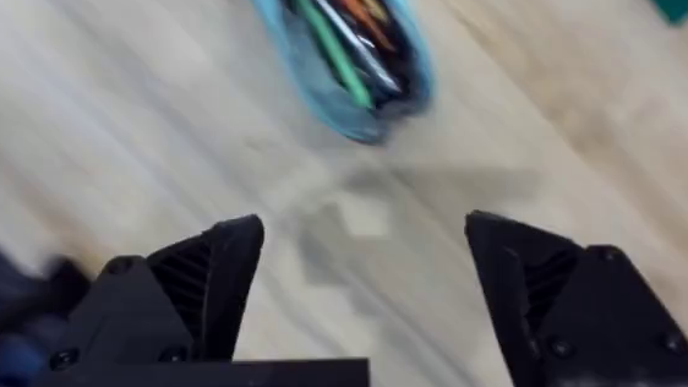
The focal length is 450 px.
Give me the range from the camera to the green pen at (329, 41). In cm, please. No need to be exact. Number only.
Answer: 35
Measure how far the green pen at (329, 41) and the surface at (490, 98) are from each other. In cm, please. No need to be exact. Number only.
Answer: 15
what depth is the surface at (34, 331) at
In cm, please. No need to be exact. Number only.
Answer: 42
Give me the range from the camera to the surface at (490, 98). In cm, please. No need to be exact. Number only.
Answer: 40
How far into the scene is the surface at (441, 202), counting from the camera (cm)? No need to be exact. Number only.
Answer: 41
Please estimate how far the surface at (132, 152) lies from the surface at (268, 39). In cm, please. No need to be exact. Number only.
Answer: 16
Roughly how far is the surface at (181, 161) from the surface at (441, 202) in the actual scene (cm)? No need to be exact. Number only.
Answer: 24
